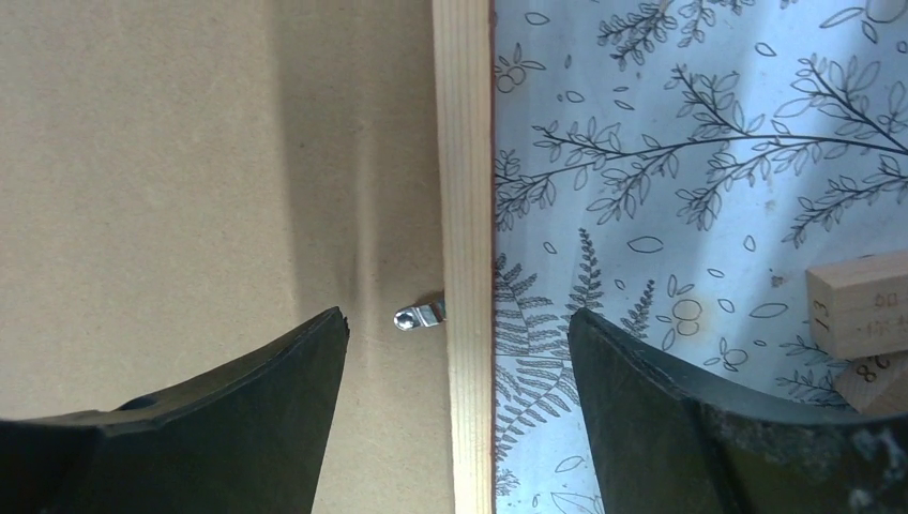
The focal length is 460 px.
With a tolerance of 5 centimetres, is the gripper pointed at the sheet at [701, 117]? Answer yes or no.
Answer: No.
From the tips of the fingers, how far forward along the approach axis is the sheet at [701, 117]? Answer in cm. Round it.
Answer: 3 centimetres.
